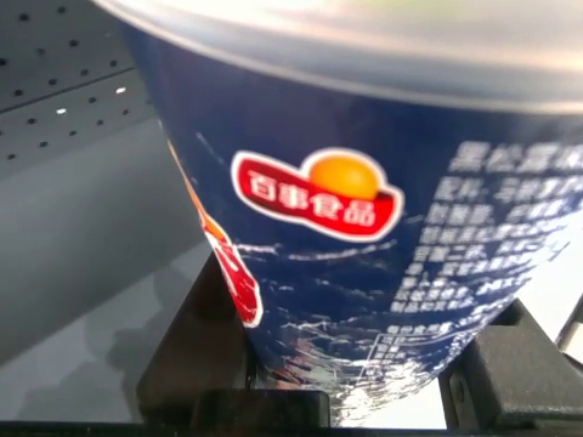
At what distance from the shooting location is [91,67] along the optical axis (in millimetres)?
326

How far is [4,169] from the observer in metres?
0.314

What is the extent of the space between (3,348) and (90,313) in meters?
0.047

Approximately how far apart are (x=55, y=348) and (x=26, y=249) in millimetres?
77

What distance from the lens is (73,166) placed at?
32.8 centimetres

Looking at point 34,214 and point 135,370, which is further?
point 34,214

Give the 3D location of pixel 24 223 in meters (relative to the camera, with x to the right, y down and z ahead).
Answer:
(-0.187, 0.004, 0.284)

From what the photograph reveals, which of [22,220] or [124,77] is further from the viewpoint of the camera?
[124,77]

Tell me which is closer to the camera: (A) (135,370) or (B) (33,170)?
(A) (135,370)

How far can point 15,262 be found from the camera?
264 mm

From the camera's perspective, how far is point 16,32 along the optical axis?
11.00 inches

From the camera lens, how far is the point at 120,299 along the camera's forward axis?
0.858 feet

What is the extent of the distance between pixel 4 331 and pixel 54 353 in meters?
0.033

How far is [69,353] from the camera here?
23.6cm

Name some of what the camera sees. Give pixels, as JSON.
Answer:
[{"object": "can", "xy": [406, 208]}]

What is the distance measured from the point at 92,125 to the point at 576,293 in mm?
515

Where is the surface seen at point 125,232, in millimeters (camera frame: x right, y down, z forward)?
(-120, 10, 293)

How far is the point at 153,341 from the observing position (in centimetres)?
24.9
